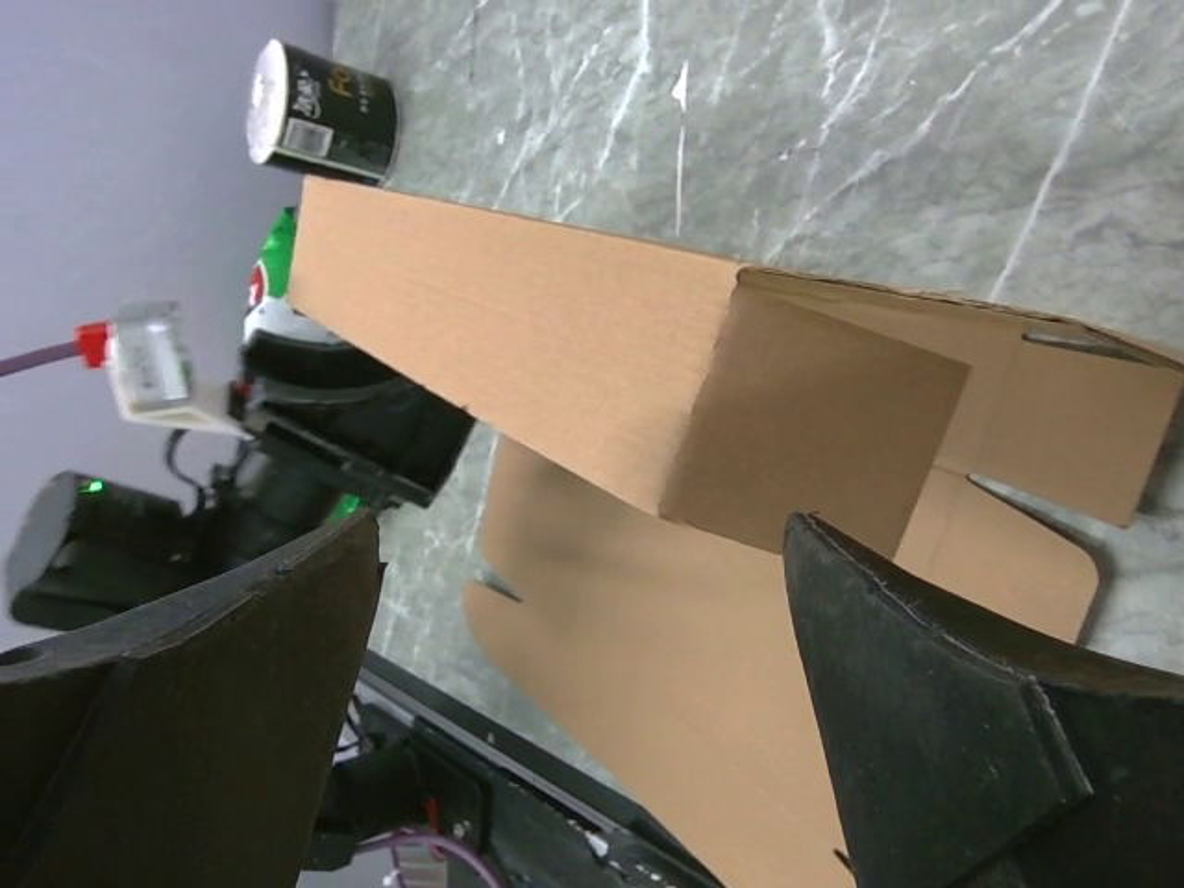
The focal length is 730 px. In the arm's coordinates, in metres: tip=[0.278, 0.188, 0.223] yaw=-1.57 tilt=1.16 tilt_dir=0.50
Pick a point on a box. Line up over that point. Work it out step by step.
Box: at (696, 398)
Where the gripper would land: (986, 508)
Error right in the picture: about 0.009 m, after correcting for the viewing angle (in raw pixels, the point is left of the landing spot)
Error up in the picture: about 0.028 m
Picture right, in the arm's axes = (cos(yaw), sin(yaw)) = (cos(-1.57), sin(-1.57)) = (0.001, -1.000)
Picture up, in the arm's axes = (-sin(yaw), cos(yaw)) = (1.000, 0.001)
Move = error right * picture right + error up * picture up = 0.009 * (0.001, -1.000) + 0.028 * (1.000, 0.001) = (0.028, -0.009) m
Goal = tip + move = (0.278, 0.188) + (0.028, -0.009) = (0.306, 0.179) m
Distance to move = sqrt(0.028^2 + (-0.009)^2) = 0.029 m
Lined up to begin with (within 0.02 m)? 0.029 >= 0.02, so no
